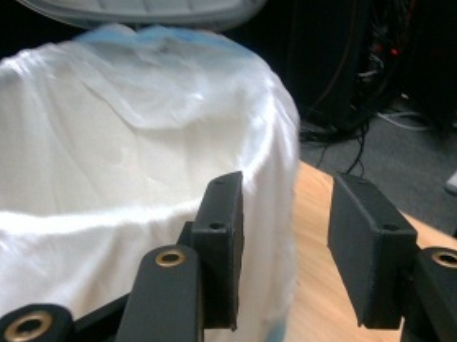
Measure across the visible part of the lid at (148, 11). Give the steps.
Real size ≈ 15.9 cm
Edge pixels: (39, 11), (257, 11)
Size in pixels = 257 - 39 = 218 px
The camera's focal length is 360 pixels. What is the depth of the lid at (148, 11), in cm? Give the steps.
Depth = focal length × real size / size in pixels = 360 × 15.9 / 218 = 26.3 cm
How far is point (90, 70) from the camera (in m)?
0.278
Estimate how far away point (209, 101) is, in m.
0.262
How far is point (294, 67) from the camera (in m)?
1.608
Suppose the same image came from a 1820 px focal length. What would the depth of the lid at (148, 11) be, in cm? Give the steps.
Depth = focal length × real size / size in pixels = 1820 × 15.9 / 218 = 132.7 cm
